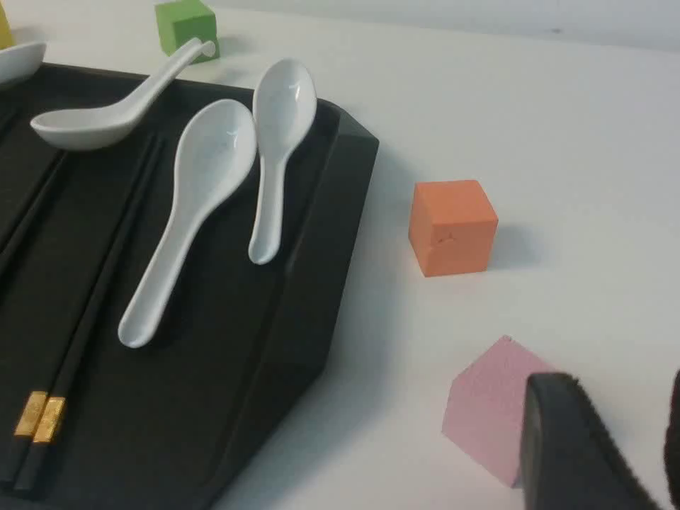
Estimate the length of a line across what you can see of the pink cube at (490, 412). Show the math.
Physical size ~ 5.1 cm
Edges: (474, 460), (515, 340)
Apparent size = sqrt((515 - 474)**2 + (460 - 340)**2) = 127 px
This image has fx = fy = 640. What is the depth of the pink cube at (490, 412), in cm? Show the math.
Distance = focal length * physical size / apparent size = 640 * 5.1 / 127 = 25.7 cm
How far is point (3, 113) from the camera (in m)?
0.433
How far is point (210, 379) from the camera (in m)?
0.286
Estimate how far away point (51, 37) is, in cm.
55.1
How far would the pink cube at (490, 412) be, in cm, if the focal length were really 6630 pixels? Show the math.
Distance = focal length * physical size / apparent size = 6630 * 5.1 / 127 = 266.2 cm
